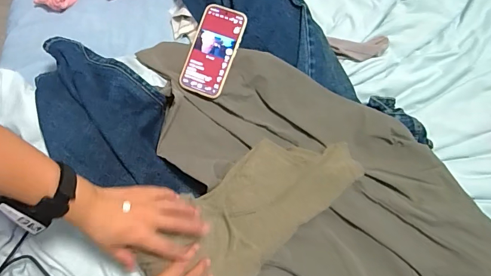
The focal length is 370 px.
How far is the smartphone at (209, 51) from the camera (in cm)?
67.0
